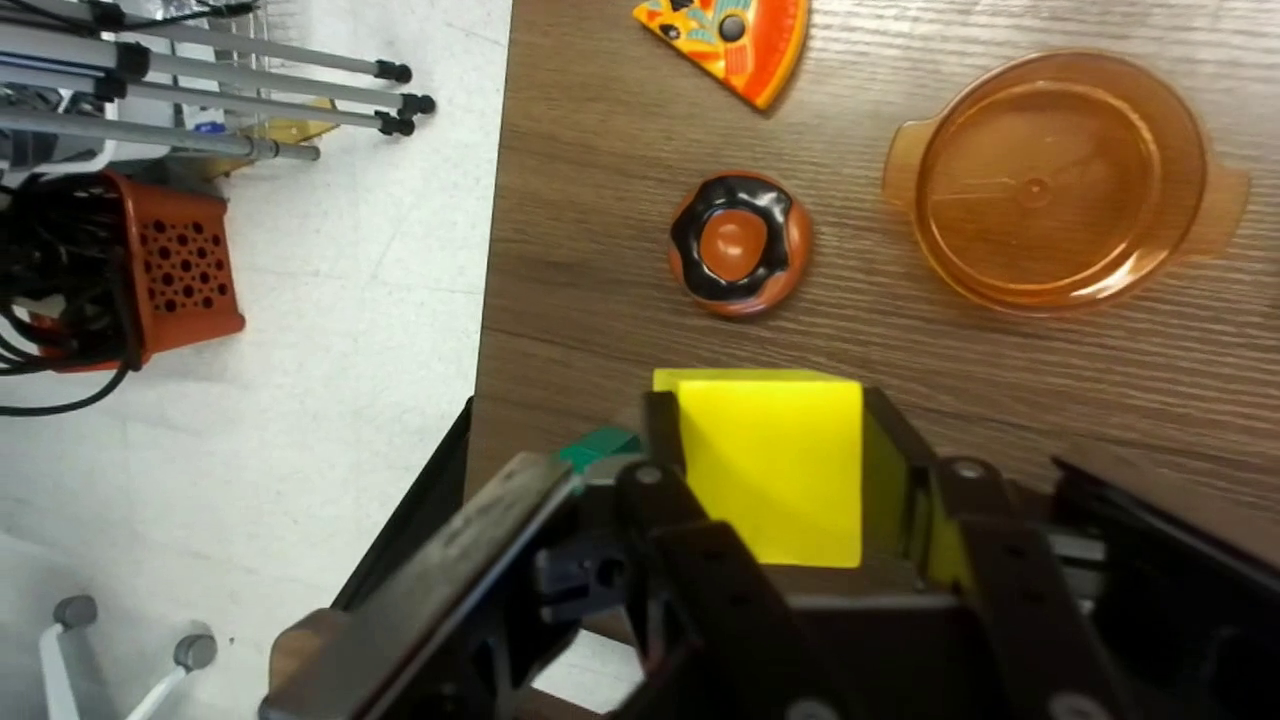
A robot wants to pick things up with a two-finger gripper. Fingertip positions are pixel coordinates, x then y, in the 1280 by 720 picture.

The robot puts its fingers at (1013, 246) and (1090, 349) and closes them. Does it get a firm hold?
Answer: Yes

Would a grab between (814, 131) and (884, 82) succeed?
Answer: No

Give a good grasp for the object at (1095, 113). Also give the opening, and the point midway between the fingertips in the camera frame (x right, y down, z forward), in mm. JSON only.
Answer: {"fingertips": [[899, 272], [974, 229]], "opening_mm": 30, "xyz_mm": [114, -42, 281]}

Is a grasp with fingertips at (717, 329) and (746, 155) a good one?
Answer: Yes

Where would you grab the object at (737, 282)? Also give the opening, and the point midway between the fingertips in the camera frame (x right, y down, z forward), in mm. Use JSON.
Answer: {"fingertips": [[745, 151], [746, 336]], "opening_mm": 77, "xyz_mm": [46, -48, 309]}

